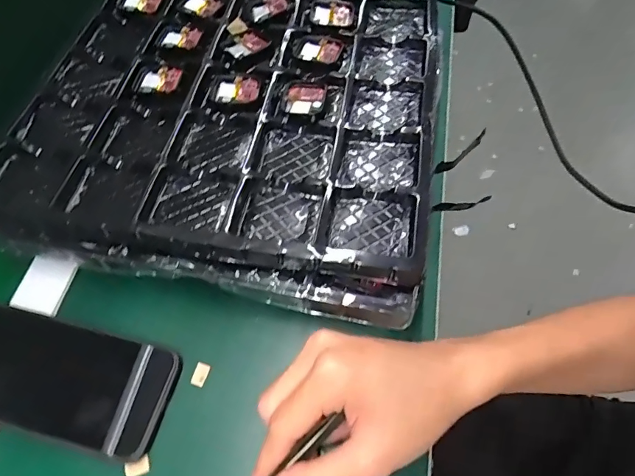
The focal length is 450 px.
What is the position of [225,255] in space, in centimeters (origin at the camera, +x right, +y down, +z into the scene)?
(-6.3, 1.2, 30.4)

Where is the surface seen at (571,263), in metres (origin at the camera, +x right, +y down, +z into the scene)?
(0.685, 0.069, 1.201)

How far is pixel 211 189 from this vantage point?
0.340m

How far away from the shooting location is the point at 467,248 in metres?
1.214

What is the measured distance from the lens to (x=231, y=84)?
396 mm

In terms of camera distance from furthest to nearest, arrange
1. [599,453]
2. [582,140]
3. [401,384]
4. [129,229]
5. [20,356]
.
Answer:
[582,140] > [599,453] > [20,356] > [129,229] > [401,384]

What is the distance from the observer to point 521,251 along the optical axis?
3.957 feet

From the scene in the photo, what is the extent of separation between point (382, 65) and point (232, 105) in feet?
0.473

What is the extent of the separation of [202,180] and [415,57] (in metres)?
0.226

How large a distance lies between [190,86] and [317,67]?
115 millimetres

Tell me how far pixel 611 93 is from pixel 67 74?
1.164m

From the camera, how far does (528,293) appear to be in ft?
4.070

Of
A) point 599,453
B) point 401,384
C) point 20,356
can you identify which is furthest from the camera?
point 599,453

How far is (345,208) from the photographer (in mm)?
330

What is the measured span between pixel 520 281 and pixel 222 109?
108.8 centimetres

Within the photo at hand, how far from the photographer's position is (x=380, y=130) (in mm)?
368

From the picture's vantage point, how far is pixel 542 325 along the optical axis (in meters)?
0.344

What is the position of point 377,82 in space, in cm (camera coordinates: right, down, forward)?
(5.2, -13.5, 38.9)

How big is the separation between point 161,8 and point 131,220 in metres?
0.260

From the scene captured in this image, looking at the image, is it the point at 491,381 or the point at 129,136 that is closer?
the point at 491,381

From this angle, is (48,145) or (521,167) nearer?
(48,145)

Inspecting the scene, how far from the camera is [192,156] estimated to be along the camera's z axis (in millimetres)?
360
